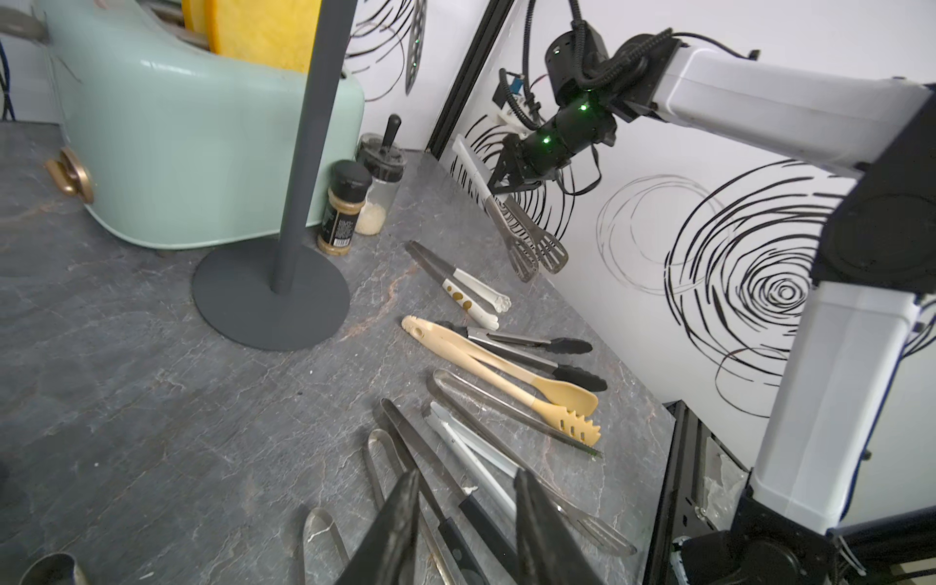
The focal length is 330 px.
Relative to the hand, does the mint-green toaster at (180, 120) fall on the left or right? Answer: Left, as far as I can tell.
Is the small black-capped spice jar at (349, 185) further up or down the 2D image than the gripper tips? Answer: The small black-capped spice jar at (349, 185) is further up in the 2D image.
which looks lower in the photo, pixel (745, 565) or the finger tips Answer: Pixel (745, 565) is lower in the photo.
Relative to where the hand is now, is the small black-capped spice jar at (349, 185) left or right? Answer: Left, as far as I can tell.
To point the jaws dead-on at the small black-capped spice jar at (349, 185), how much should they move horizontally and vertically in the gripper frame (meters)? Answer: Go 0.121m to the left and 0.029m up.
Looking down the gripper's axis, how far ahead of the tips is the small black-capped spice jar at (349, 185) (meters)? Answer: Still 0.293m.
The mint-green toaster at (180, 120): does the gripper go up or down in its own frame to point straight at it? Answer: It's up.
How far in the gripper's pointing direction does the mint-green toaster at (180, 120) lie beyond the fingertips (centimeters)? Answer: Roughly 19.8cm ahead of the tips.
